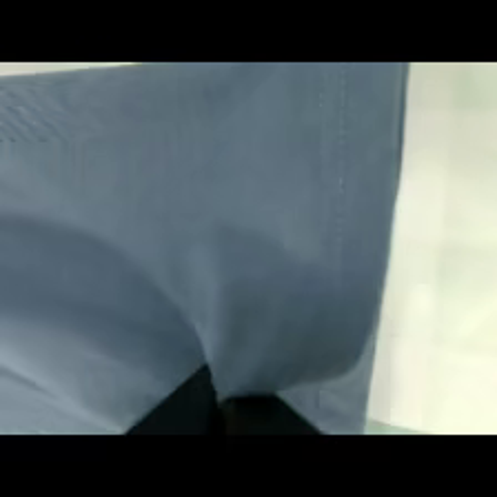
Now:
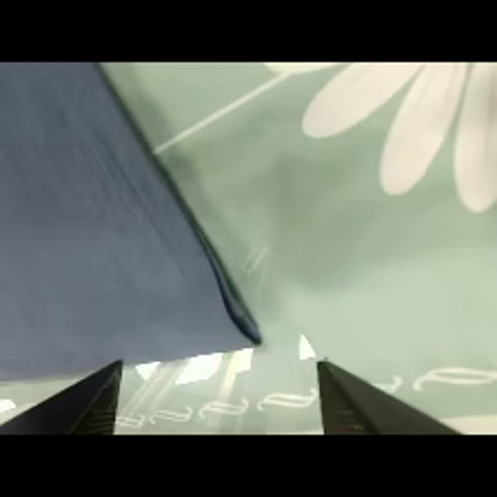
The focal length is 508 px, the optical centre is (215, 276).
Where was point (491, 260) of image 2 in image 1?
out of view
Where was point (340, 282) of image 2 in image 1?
out of view
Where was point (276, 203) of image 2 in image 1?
out of view
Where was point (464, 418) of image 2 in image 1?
out of view
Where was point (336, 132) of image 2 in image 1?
out of view
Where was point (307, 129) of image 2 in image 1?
out of view
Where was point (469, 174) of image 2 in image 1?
out of view
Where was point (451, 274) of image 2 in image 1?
out of view
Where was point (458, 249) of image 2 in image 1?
out of view
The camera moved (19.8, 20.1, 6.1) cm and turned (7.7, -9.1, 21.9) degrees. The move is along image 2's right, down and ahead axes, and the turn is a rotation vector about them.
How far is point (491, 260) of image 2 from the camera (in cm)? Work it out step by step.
Same point in image 1: out of view, so can't triangulate
Depth by eye: about 16.1 cm
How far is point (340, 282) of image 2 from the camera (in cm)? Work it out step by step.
Same point in image 1: out of view, so can't triangulate
Depth by eye: about 18.8 cm
